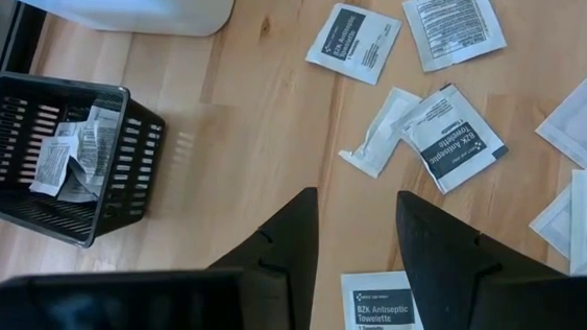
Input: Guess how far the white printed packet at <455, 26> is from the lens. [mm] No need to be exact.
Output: 221
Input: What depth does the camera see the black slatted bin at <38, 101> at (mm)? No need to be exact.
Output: 304
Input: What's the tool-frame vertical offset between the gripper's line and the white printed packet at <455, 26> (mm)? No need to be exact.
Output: up 53
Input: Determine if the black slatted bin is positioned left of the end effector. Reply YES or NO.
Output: YES.
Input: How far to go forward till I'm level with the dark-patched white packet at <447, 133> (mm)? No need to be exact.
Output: 107
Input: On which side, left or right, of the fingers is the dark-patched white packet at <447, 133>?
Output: right
